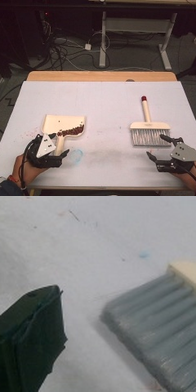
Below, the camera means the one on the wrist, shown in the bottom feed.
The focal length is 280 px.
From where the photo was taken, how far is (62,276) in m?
0.217

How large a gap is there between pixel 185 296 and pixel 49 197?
19.3cm

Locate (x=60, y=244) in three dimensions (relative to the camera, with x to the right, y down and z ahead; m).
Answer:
(-0.031, -0.043, 0.249)

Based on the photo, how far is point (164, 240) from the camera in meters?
0.283

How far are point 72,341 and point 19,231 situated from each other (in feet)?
0.412

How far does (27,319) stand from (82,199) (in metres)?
0.267

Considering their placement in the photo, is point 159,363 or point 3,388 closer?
point 3,388

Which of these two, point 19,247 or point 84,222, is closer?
point 19,247

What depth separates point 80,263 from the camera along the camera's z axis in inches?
9.15

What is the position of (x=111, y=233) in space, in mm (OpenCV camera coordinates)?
(15, -59, 274)

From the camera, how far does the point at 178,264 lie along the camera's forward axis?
0.691 ft

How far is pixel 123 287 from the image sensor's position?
0.217 metres

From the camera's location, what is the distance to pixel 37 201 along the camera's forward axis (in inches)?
11.76

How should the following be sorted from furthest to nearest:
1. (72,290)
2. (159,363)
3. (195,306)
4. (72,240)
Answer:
(72,240) → (72,290) → (195,306) → (159,363)

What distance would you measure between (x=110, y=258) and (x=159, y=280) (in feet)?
0.186

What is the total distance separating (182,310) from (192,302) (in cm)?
1.3

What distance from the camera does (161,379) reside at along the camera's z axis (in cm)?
15.4

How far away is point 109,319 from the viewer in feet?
0.584

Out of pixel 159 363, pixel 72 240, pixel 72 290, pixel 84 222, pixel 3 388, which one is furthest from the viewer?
pixel 84 222

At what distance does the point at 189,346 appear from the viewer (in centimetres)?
16.1

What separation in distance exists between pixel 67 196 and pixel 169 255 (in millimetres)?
138

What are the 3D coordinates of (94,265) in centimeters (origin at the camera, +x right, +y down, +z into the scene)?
(-0.2, -2.3, 23.2)

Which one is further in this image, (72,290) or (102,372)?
(72,290)
